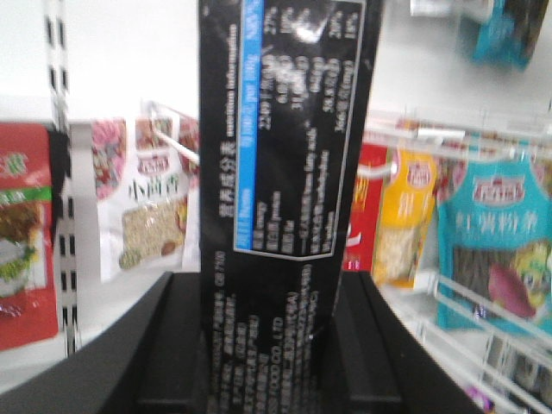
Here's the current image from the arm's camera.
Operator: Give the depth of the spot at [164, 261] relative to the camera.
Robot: 53.4 centimetres from the camera.
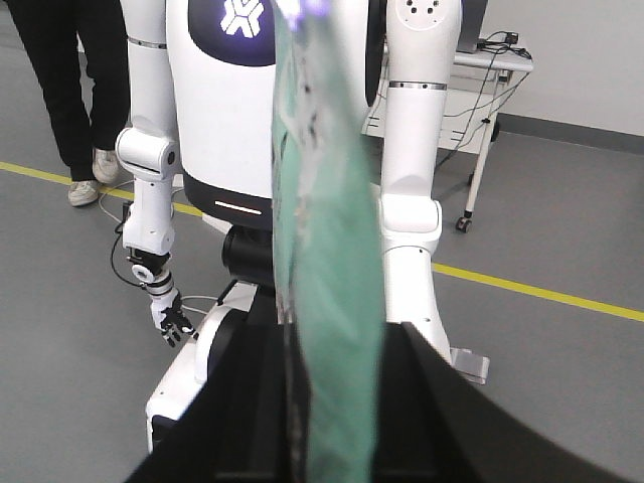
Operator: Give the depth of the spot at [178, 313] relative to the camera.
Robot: 116.4 centimetres from the camera.
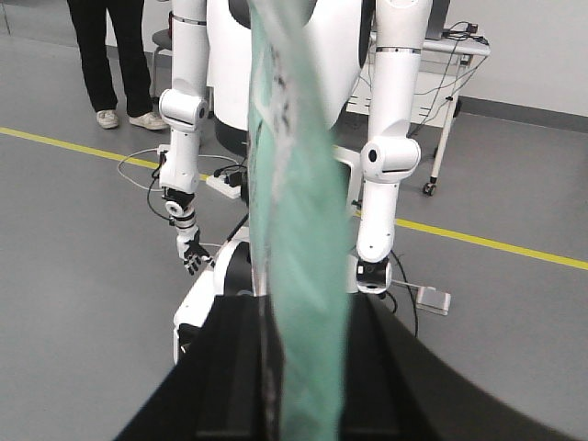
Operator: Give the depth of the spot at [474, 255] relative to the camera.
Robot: 197.5 centimetres from the camera.
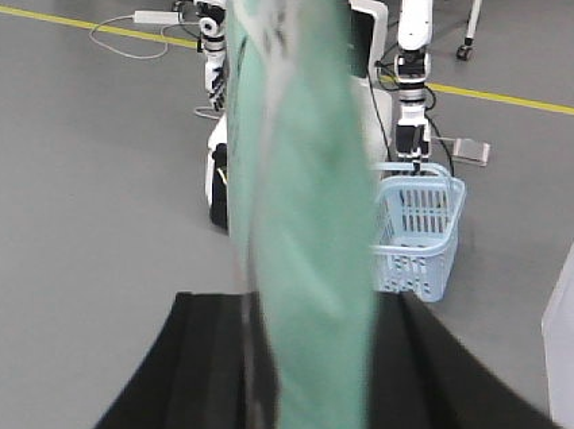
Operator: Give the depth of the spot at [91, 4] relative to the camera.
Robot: 310.7 centimetres from the camera.
